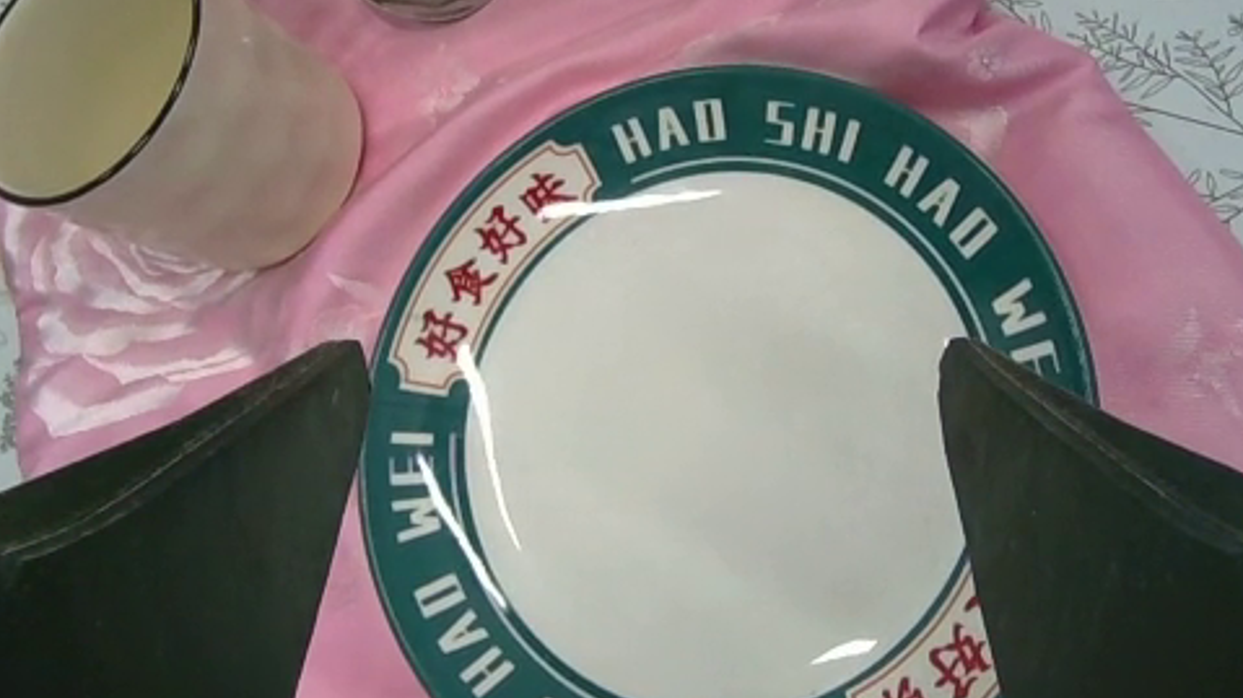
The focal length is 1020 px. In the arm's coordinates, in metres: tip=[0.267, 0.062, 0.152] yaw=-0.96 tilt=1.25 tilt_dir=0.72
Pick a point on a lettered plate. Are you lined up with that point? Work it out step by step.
Lettered plate: at (663, 515)
Where the gripper would land if lowered vertically: (817, 477)
Error right in the picture: about -0.043 m
Error up in the picture: about -0.008 m
Picture right, in the arm's axes = (cos(yaw), sin(yaw)) = (cos(-0.96), sin(-0.96)) = (0.574, -0.819)
Picture up, in the arm's axes = (-sin(yaw), cos(yaw)) = (0.819, 0.574)
Move = error right * picture right + error up * picture up = -0.043 * (0.574, -0.819) + (-0.008) * (0.819, 0.574) = (-0.031, 0.031) m
Target = tip + move = (0.267, 0.062) + (-0.031, 0.031) = (0.236, 0.093) m
Length of the move = sqrt((-0.031)^2 + 0.031^2) = 0.044 m
Lined up (within 0.02 m)? 0.044 >= 0.02, so no
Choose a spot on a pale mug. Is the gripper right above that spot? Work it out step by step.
Pale mug: at (102, 79)
Where the gripper would land if lowered vertically: (817, 477)
Error right in the picture: about -0.206 m
Error up in the picture: about 0.121 m
Picture right, in the arm's axes = (cos(yaw), sin(yaw)) = (cos(-0.96), sin(-0.96)) = (0.574, -0.819)
Picture up, in the arm's axes = (-sin(yaw), cos(yaw)) = (0.819, 0.574)
Move = error right * picture right + error up * picture up = -0.206 * (0.574, -0.819) + 0.121 * (0.819, 0.574) = (-0.019, 0.238) m
Target = tip + move = (0.267, 0.062) + (-0.019, 0.238) = (0.248, 0.300) m
Length of the move = sqrt((-0.019)^2 + 0.238^2) = 0.239 m
Lined up (within 0.02 m)? 0.239 >= 0.02, so no
